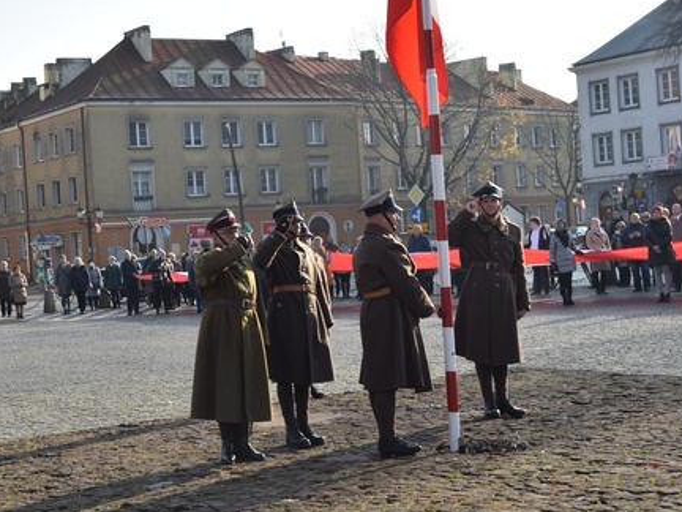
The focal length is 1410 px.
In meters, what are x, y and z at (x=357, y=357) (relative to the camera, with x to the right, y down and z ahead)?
(0.21, 1.33, 18.49)

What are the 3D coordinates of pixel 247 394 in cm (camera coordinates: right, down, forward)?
(-66, 97, 989)

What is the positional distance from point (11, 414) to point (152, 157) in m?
65.0

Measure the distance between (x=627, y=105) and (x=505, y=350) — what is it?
6509 cm

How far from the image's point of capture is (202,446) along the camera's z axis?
10841 mm

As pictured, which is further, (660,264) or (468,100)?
(468,100)

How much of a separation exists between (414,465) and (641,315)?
48.3 ft

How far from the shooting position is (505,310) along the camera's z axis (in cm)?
1144

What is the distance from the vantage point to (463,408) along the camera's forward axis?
483 inches

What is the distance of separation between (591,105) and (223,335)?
69.1m

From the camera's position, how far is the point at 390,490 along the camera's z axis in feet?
27.6

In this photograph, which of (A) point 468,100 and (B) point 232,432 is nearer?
(B) point 232,432

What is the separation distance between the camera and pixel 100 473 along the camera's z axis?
9749mm

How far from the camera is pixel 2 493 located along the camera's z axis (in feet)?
29.9

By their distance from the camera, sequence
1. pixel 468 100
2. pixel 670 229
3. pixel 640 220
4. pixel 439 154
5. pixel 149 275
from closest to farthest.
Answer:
pixel 439 154 < pixel 670 229 < pixel 640 220 < pixel 149 275 < pixel 468 100

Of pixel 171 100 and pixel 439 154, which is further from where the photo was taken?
pixel 171 100

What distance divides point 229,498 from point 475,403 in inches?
176

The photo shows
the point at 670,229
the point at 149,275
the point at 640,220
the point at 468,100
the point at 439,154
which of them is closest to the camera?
the point at 439,154

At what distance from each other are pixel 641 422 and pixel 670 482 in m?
2.52

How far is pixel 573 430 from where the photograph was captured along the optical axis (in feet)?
34.2

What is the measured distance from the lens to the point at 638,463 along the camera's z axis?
8779mm

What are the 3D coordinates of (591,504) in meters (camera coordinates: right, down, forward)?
(1.32, 1.32, 7.59)

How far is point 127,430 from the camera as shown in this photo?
39.5 ft
